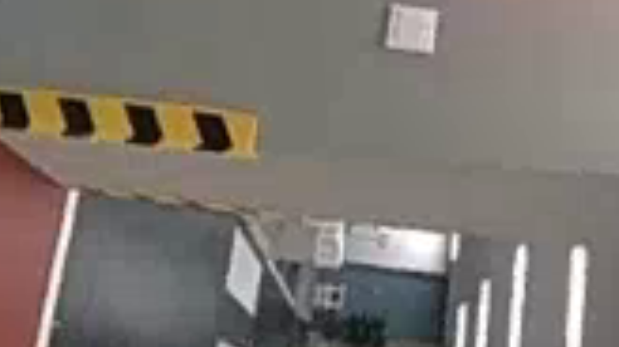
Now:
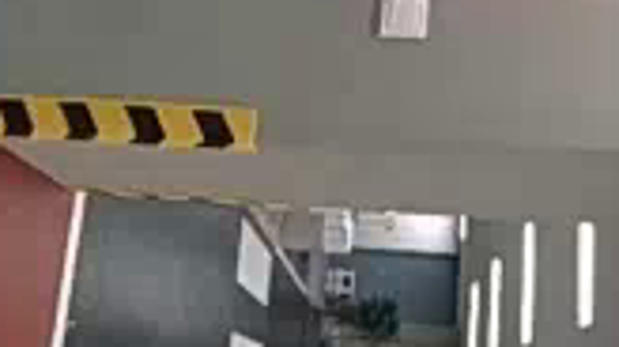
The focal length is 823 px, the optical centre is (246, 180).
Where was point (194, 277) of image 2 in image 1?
[183, 283]
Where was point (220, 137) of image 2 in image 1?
[219, 141]
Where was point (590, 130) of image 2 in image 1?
[595, 153]
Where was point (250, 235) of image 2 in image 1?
[242, 244]
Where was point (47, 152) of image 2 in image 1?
[42, 147]
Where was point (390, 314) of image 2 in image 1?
[377, 331]
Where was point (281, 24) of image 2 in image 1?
[287, 30]
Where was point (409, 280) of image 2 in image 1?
[398, 298]
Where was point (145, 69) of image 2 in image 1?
[147, 69]
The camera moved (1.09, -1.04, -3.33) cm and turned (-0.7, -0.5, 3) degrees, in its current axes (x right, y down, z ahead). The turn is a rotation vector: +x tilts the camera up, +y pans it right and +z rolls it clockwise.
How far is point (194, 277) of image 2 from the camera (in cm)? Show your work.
In image 1: (183, 283)
Lens distortion: small
With the camera's turn undone = (183, 283) rotated by (0.7, 0.5, -3) degrees = (196, 276)
Disparity in x = 196 − 194 = 2 px, too small to triangulate
Estimated depth ≈ 520.7 cm
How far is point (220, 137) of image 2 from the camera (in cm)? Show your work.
In image 1: (219, 141)
Lens distortion: small
With the camera's turn undone = (219, 141) rotated by (0.7, 0.5, -3) degrees = (224, 132)
Disparity in y = 132 − 137 = -5 px, too small to triangulate
Estimated depth ≈ 214.9 cm
